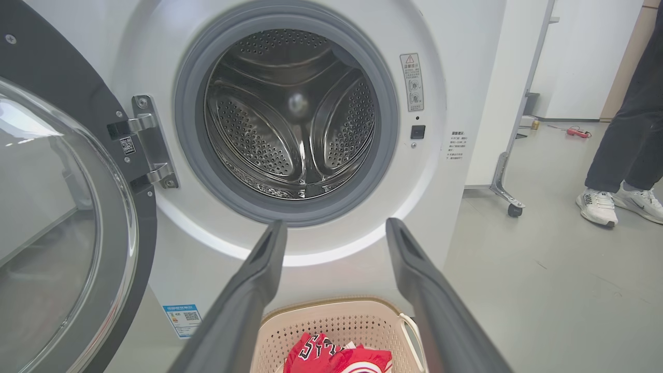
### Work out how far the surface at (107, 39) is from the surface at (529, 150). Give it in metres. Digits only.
2.217

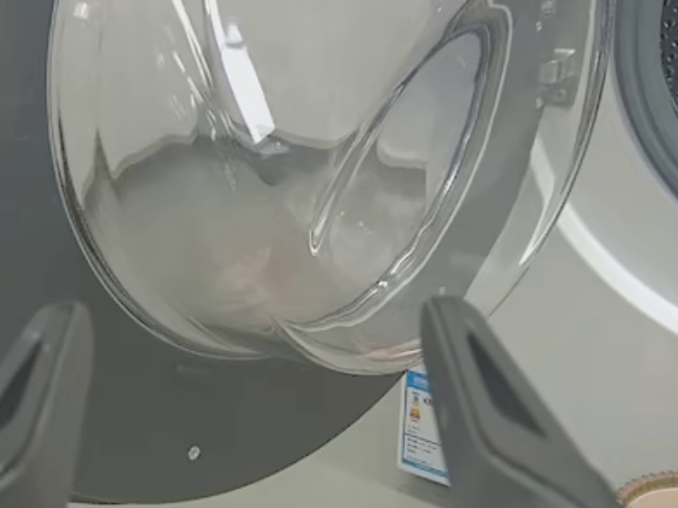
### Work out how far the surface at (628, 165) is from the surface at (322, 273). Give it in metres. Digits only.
0.320

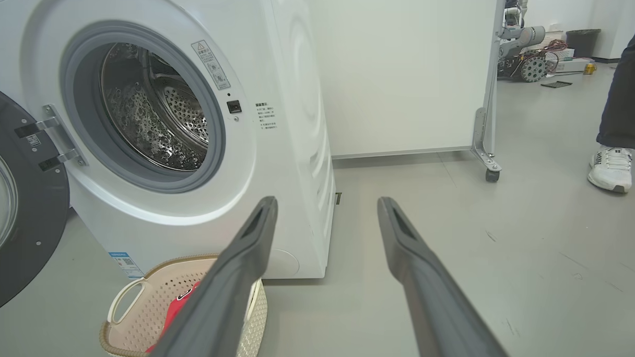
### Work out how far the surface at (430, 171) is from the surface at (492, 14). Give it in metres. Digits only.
0.547

